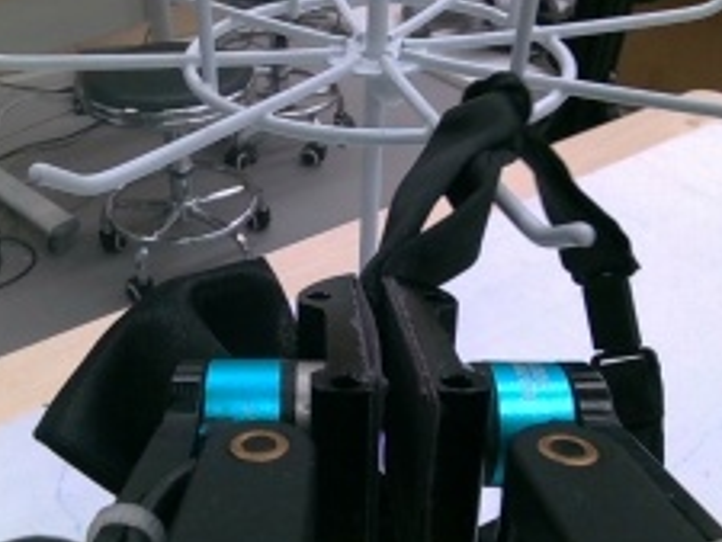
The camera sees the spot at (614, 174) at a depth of 55.9 cm.
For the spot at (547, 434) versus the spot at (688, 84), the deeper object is the spot at (688, 84).
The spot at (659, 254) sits 47.6 cm from the camera.
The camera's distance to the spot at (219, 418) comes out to 8.2 cm.
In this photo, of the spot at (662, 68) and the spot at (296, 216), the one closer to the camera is the spot at (296, 216).
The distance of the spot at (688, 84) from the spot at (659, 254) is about 179.6 cm.
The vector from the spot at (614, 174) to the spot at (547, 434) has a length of 52.3 cm.
